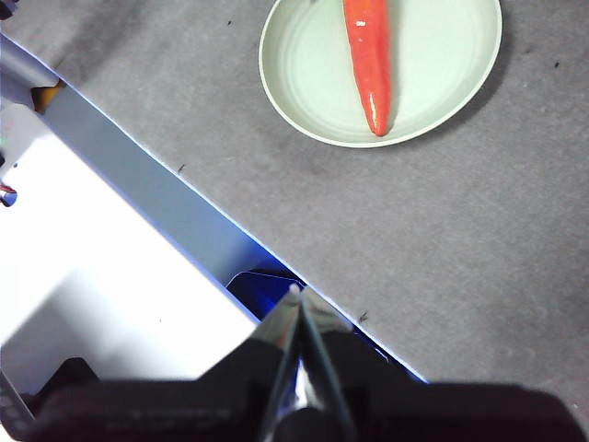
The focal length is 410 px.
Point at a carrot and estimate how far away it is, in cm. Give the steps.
Position in the image: (366, 20)
Edges: (353, 68), (389, 65)
Span in the image = √((389 − 353)² + (68 − 65)²) = 36 px
Physical span ≈ 2.9 cm
Distance = focal length × physical span ÷ span in the image = 410 × 2.9 ÷ 36 = 33.0 cm
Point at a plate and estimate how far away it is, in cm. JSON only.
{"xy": [444, 40], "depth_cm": 34.7}
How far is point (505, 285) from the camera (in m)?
0.296
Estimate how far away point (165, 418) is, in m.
0.052
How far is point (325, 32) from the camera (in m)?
0.383
